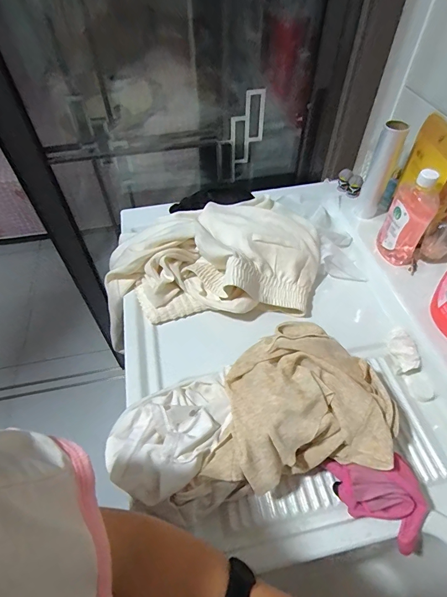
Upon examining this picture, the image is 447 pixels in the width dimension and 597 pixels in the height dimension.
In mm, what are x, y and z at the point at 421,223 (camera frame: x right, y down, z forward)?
(359, -136, 618)

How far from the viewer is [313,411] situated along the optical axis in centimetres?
43.8

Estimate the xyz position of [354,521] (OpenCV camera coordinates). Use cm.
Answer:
(17.0, 28.8, 44.0)

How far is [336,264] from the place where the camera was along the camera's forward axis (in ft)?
2.269

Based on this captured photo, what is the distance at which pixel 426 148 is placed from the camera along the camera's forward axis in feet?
2.056

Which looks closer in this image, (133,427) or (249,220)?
(133,427)

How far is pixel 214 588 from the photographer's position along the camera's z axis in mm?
275

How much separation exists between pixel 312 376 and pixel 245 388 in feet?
0.307

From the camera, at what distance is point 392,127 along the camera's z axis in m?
0.632

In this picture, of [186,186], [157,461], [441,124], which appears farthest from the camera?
[186,186]

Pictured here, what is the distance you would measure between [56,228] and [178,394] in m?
0.589

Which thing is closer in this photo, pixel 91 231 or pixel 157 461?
pixel 157 461

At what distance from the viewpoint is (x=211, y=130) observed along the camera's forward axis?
91.0cm

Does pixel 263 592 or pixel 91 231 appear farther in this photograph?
pixel 91 231

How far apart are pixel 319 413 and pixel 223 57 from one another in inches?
29.94

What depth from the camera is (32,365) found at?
60.25 inches

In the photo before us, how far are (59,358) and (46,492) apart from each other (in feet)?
4.911

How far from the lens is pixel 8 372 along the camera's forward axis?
4.970ft

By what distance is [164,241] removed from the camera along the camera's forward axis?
63.0cm

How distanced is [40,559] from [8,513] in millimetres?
34

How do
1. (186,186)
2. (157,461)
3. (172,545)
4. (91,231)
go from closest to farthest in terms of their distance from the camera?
(172,545), (157,461), (186,186), (91,231)

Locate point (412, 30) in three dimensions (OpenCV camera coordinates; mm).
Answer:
(355, -504, 639)

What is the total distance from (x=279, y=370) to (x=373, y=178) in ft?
1.609
